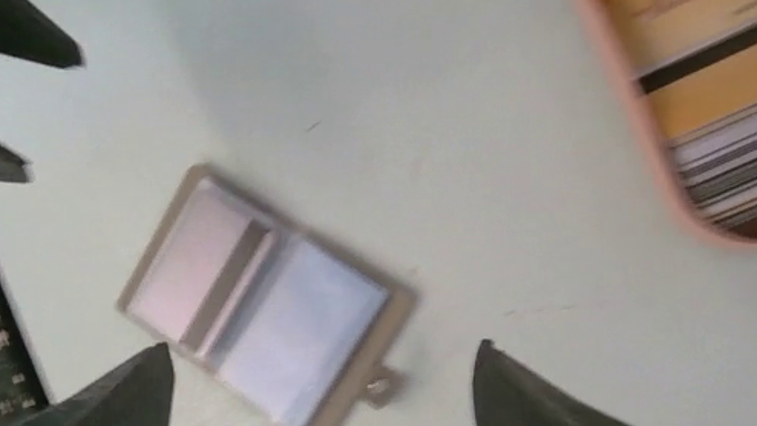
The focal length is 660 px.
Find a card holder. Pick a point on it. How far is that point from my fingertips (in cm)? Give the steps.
Where the fingertips would meet: at (320, 360), depth ≈ 14.9 cm
Card holder: at (270, 307), depth ≈ 38.2 cm
Forward = object depth - fingertip depth = 38.2 - 14.9 = 23.3 cm
Right of the fingertips ≈ -3.1 cm
Down from the fingertips ≈ -0.4 cm
Distance = sqrt(forward^2 + right^2 + down^2) = sqrt(23.3^2 + (-3.1)^2 + (-0.4)^2) = 23.5 cm
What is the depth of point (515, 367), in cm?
12.8
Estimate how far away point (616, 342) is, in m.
0.34
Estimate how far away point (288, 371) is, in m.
0.37
